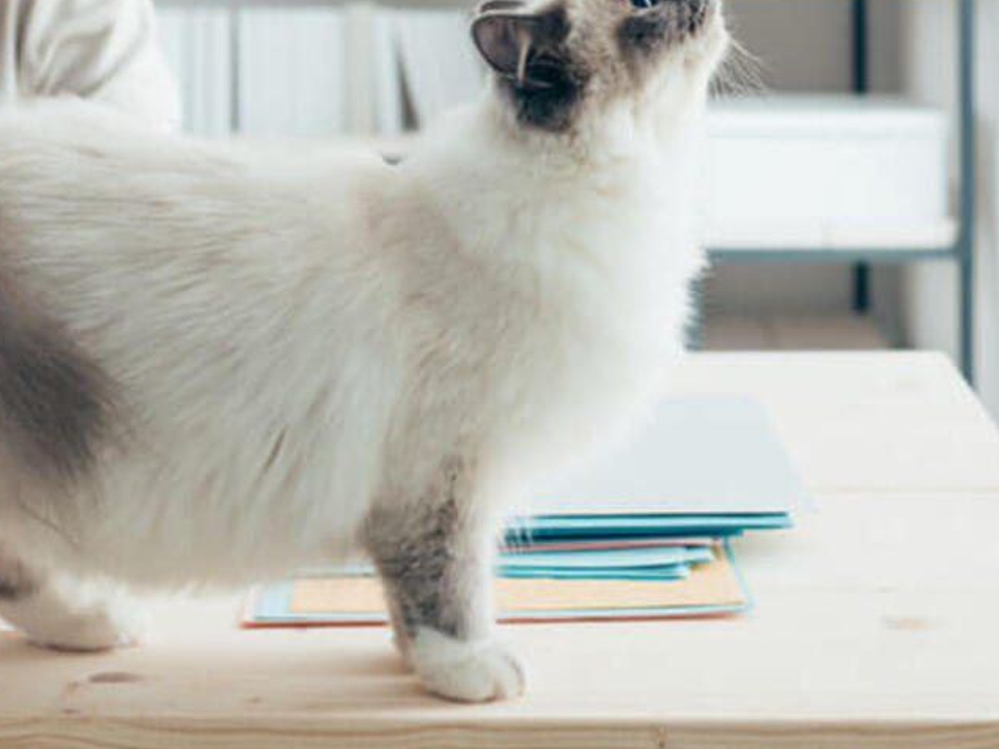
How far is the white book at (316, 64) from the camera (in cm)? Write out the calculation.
Opposite edges: (317, 9), (323, 135)
Physical span ≈ 21.4 cm
Span in the image = √((323 − 317)² + (135 − 9)²) = 126 px
Focal length ≈ 2190 px
Depth = focal length × physical span ÷ span in the image = 2190 × 21.4 ÷ 126 = 372.0 cm
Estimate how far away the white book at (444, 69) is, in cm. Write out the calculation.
Opposite edges: (427, 10), (427, 127)
Physical span ≈ 19.8 cm
Span in the image = 127 − 10 = 117 px
Depth = focal length × physical span ÷ span in the image = 2190 × 19.8 ÷ 117 = 370.6 cm
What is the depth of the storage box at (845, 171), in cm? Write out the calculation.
Opposite edges: (706, 171), (954, 171)
Physical span ≈ 34.9 cm
Span in the image = 954 − 706 = 248 px
Depth = focal length × physical span ÷ span in the image = 2190 × 34.9 ÷ 248 = 308.2 cm
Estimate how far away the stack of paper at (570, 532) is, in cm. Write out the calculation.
Opposite edges: (240, 617), (749, 603)
Physical span ≈ 25.8 cm
Span in the image = √((749 − 240)² + (617 − 603)²) = 509 px
Depth = focal length × physical span ÷ span in the image = 2190 × 25.8 ÷ 509 = 111.0 cm
